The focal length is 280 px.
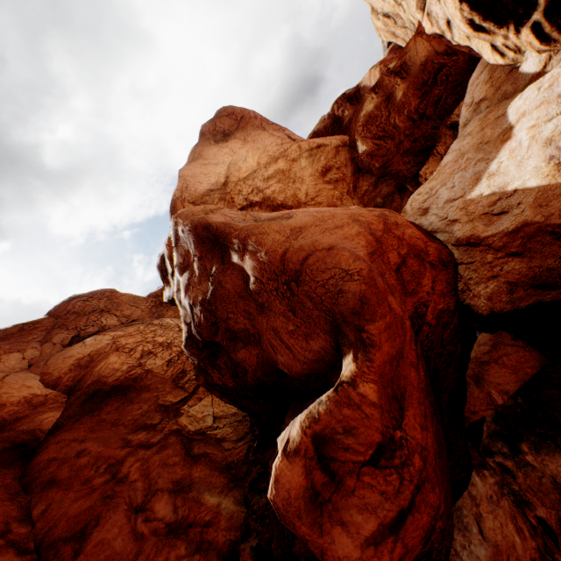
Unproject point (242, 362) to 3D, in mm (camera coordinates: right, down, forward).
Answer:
(-1178, 2532, 8664)

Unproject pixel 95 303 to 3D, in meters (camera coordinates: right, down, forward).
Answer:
(-16.00, 2.01, 24.33)

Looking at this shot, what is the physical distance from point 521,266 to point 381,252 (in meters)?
5.40

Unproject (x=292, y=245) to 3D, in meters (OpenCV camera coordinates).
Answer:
(0.27, -0.78, 6.33)

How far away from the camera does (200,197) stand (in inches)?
861

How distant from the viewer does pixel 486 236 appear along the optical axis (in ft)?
30.9

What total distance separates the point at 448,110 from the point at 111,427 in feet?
85.5

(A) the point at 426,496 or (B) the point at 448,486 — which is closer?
(A) the point at 426,496

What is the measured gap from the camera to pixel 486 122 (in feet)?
31.6

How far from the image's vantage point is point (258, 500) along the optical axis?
10742 millimetres

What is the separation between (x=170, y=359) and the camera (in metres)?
16.0

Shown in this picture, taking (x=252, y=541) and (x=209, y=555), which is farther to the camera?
(x=209, y=555)

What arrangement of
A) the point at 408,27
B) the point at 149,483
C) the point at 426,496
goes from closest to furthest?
the point at 426,496 → the point at 149,483 → the point at 408,27

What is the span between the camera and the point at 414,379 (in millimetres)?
6500

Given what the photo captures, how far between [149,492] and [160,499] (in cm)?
51

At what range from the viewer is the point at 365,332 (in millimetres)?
5355

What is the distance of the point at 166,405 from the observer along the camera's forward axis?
13766 millimetres

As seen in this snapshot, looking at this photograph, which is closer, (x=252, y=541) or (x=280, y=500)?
(x=280, y=500)

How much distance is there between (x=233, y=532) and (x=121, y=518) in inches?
159

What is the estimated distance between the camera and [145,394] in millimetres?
13977

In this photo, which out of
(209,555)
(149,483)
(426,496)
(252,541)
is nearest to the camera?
(426,496)

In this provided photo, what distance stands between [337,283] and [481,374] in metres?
9.12

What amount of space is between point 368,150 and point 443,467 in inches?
795
